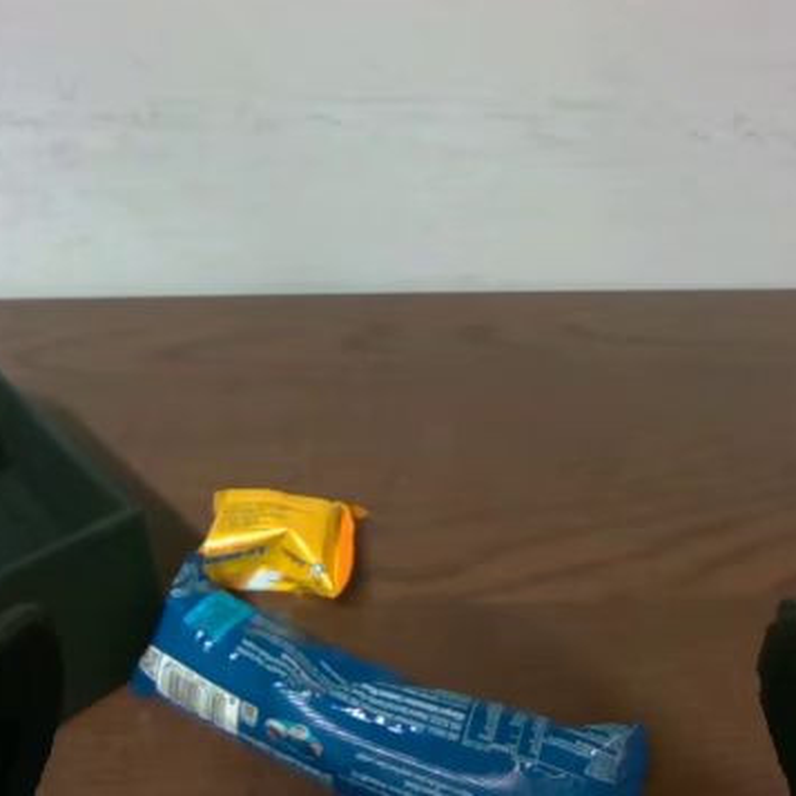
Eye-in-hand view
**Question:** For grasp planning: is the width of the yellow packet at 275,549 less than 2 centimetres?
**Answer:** No.

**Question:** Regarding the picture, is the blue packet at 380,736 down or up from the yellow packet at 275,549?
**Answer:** Down.

